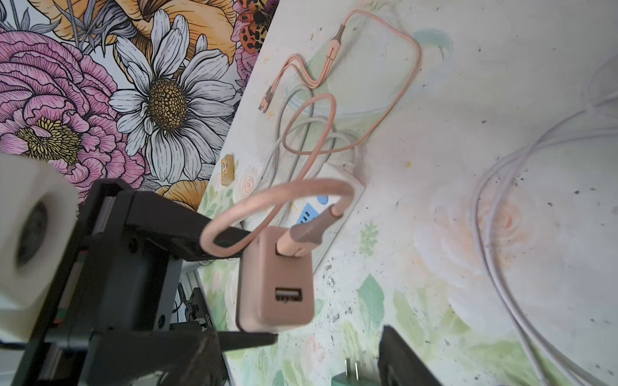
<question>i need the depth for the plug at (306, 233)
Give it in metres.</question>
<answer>0.100 m</answer>
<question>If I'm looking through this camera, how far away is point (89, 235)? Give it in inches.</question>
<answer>5.0 in</answer>
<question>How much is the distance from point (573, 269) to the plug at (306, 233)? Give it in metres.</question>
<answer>0.188 m</answer>
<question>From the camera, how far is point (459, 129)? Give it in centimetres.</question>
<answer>23.9 cm</answer>
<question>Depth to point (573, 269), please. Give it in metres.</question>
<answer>0.173 m</answer>
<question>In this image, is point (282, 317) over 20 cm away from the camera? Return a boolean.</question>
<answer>false</answer>
